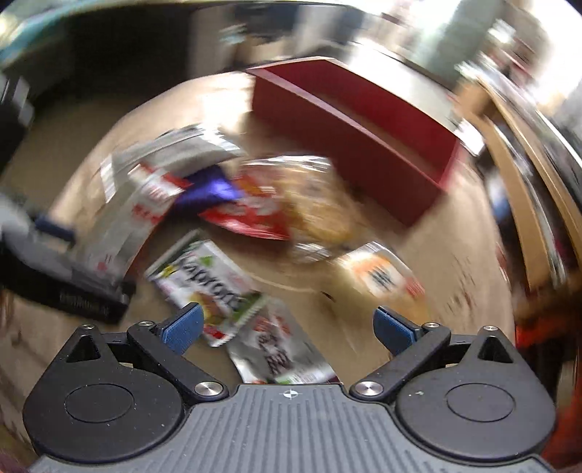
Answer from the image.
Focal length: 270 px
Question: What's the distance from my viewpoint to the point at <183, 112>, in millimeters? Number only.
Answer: 314

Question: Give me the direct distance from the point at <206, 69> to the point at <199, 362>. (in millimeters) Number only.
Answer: 610

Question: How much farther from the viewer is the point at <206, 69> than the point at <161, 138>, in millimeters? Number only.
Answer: 279

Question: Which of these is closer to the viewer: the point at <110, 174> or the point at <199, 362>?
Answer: point at <199, 362>

